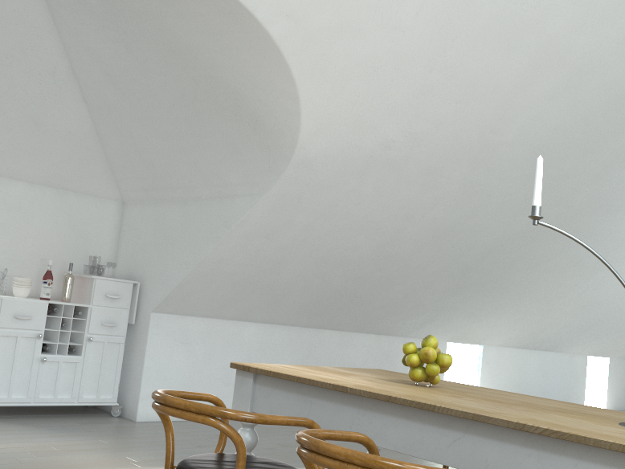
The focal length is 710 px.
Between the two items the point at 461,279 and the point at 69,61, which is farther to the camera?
the point at 461,279

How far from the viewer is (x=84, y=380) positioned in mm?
5748

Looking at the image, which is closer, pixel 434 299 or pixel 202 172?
pixel 202 172

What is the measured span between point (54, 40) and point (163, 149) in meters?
1.12

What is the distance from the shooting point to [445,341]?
29.5 ft

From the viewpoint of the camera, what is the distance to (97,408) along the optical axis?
629cm

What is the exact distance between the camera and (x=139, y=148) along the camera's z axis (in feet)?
18.8

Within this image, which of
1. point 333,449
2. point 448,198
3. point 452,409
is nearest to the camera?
point 333,449

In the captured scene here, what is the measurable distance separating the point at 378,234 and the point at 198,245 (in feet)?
5.22

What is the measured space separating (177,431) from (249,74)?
2.92 metres

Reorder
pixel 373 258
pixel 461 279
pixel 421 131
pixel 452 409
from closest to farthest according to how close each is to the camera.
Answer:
pixel 452 409, pixel 421 131, pixel 373 258, pixel 461 279

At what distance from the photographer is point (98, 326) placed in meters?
5.83

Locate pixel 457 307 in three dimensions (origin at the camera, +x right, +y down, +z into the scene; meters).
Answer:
(1.66, 0.84, 8.21)

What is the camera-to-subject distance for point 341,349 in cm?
763

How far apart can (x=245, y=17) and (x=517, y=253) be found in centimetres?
466

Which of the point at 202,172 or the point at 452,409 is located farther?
the point at 202,172

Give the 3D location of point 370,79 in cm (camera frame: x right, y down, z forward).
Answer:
(37, -99, 453)

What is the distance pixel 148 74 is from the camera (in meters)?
4.90

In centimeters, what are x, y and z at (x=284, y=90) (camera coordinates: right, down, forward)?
(-17, -90, 443)

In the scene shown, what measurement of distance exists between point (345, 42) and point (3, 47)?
2494mm

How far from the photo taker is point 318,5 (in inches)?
153

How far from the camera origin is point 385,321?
7828 millimetres

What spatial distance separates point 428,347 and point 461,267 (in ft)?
14.9
